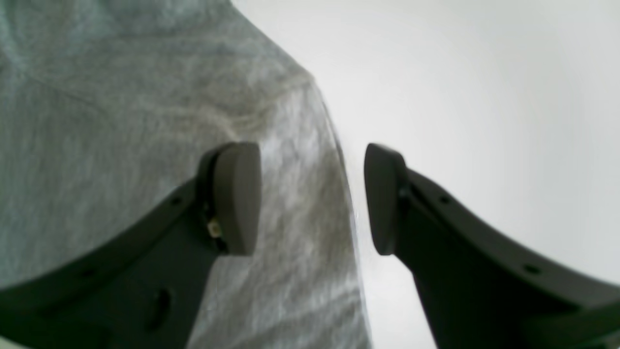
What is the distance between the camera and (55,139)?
154 millimetres

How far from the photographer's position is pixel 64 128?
0.154m

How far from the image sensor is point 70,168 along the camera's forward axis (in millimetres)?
154

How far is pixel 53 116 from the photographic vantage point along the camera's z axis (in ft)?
0.507

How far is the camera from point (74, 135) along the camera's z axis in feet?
0.507
